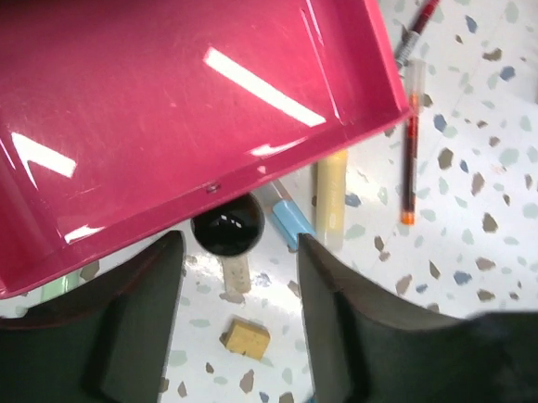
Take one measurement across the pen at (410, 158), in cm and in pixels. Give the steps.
True size ≈ 14.2 cm
Opposite edges: (406, 224), (416, 61)
Size in the image = √((416 − 406)² + (224 − 61)²) = 163 px
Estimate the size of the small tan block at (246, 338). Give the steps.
True size ≈ 3.5 cm
Opposite edges: (227, 332), (267, 346)
Size in the image = √((267 − 227)² + (346 − 332)²) = 42 px
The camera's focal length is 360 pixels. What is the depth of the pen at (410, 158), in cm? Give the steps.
Depth = focal length × true size ÷ size in the image = 360 × 14.2 ÷ 163 = 31.4 cm
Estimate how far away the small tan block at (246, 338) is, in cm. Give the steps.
Depth = focal length × true size ÷ size in the image = 360 × 3.5 ÷ 42 = 30.0 cm
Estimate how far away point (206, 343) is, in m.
0.299
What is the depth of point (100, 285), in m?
0.090
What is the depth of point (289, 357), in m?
0.312
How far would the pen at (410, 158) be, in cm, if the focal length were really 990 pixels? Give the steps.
Depth = focal length × true size ÷ size in the image = 990 × 14.2 ÷ 163 = 86.2 cm
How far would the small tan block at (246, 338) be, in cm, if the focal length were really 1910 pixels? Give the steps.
Depth = focal length × true size ÷ size in the image = 1910 × 3.5 ÷ 42 = 159.2 cm
